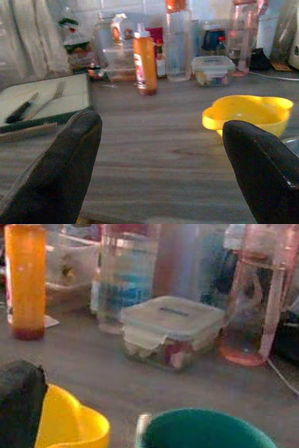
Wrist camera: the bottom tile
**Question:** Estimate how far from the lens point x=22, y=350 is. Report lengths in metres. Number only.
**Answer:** 0.506

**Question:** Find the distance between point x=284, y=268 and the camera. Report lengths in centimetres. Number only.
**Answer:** 51.0

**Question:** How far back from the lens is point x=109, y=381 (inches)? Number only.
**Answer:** 17.8

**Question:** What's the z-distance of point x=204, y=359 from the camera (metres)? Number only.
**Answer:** 0.540

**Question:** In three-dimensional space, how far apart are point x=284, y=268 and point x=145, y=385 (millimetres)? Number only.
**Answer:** 235

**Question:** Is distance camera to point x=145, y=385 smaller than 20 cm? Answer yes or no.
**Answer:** No

